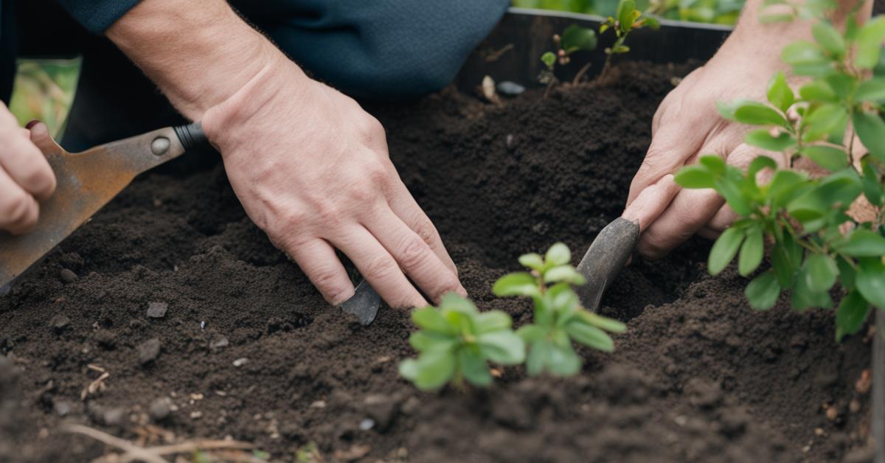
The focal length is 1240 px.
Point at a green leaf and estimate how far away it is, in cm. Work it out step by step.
Pixel: (758, 115)
Opposite edges: (734, 110), (786, 119)
Apparent size = √((786 - 734)² + (119 - 110)²) = 53 px
Actual size ≈ 2.6 cm
Depth = focal length × actual size / apparent size = 1240 × 2.6 / 53 = 60.8 cm
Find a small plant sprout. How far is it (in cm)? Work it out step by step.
Pixel: (556, 313)
Opposite edges: (532, 255), (577, 371)
Apparent size = √((577 - 532)² + (371 - 255)²) = 124 px
Actual size ≈ 5.9 cm
Depth = focal length × actual size / apparent size = 1240 × 5.9 / 124 = 59.0 cm
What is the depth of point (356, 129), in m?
0.782
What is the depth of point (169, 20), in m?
0.761
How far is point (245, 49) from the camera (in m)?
0.770
